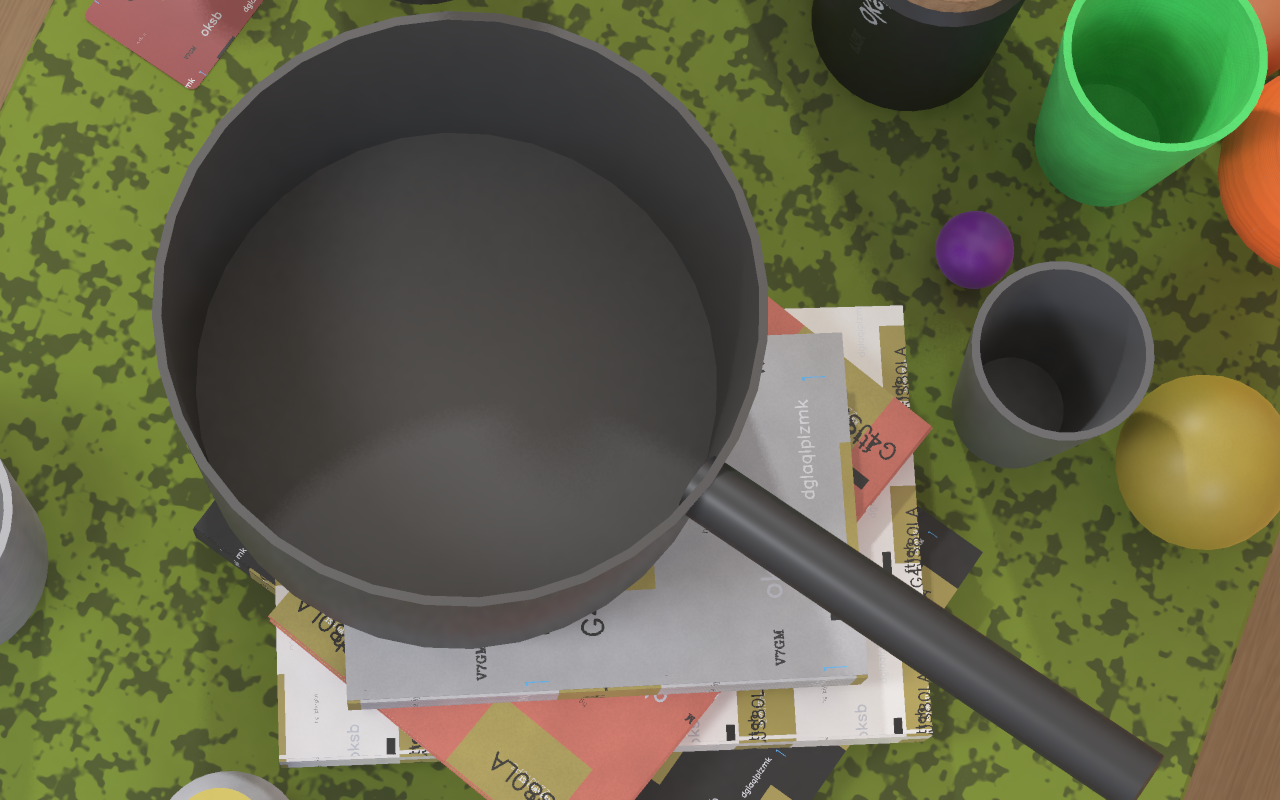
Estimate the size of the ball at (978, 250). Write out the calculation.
Physical size ≈ 3.0 cm
Edges: (935, 250), (1013, 250)
Size in pixels = 1013 - 935 = 78 px
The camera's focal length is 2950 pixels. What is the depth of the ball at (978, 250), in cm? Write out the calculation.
Distance = focal length · physical size / size in pixels = 2950 · 3.0 / 78 = 113.5 cm
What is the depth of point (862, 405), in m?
1.101
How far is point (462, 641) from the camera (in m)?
1.028
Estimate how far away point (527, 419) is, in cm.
106.5
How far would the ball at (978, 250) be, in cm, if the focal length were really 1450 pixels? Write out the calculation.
Distance = focal length · physical size / size in pixels = 1450 · 3.0 / 78 = 55.8 cm
